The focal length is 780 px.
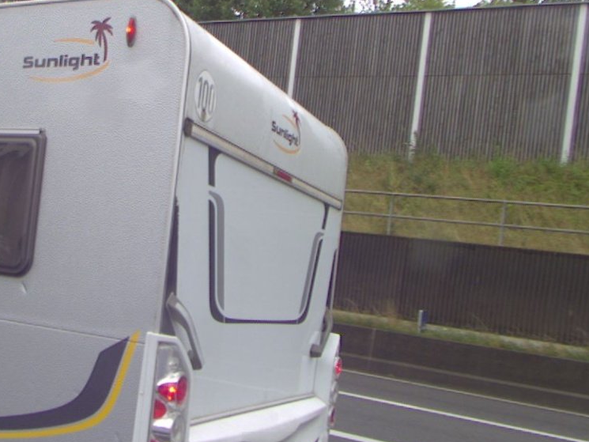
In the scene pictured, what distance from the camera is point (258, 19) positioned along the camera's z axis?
9.32ft

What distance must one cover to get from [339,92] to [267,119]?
0.26 meters

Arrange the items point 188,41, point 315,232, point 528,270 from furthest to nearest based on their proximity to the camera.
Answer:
point 528,270, point 188,41, point 315,232

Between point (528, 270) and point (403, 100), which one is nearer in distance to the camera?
point (403, 100)

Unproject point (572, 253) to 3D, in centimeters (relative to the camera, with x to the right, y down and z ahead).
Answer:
(562, 68, 1778)

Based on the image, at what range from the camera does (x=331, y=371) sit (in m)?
2.57

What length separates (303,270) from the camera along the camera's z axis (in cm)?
265

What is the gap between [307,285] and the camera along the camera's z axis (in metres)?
2.64

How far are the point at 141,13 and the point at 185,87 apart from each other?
355mm

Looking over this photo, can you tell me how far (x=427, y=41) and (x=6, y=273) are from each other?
1794 millimetres

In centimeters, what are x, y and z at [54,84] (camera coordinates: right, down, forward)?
(-97, -54, 308)

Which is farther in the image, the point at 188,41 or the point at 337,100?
the point at 188,41

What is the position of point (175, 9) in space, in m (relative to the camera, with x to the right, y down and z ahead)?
(-0.45, -0.76, 2.91)

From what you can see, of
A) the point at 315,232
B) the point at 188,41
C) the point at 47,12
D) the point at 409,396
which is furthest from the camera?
the point at 47,12

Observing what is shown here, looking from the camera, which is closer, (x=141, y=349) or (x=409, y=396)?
(x=409, y=396)

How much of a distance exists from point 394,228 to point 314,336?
0.42 meters

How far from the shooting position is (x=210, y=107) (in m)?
2.80

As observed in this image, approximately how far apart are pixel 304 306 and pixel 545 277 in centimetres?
1571

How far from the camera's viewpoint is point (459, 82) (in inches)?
119

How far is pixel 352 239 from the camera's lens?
8.58ft

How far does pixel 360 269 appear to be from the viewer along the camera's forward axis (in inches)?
102

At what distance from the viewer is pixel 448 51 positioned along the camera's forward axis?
10.2ft

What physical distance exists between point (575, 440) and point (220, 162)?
396 inches
